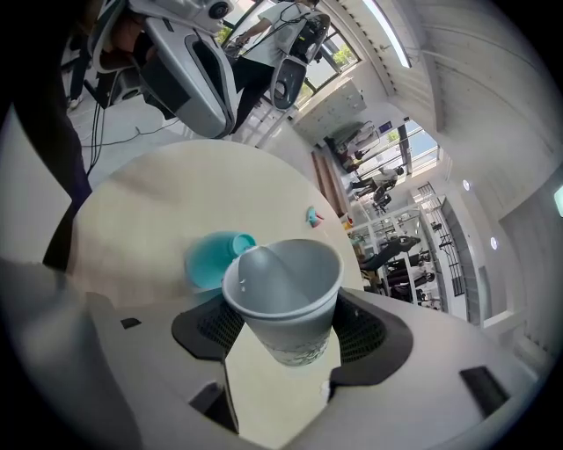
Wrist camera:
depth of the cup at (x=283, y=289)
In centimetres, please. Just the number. 9
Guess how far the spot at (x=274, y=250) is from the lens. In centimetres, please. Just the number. 10
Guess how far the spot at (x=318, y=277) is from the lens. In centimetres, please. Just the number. 9
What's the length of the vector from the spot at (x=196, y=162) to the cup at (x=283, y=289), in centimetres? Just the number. 31
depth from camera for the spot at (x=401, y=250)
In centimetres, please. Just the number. 116
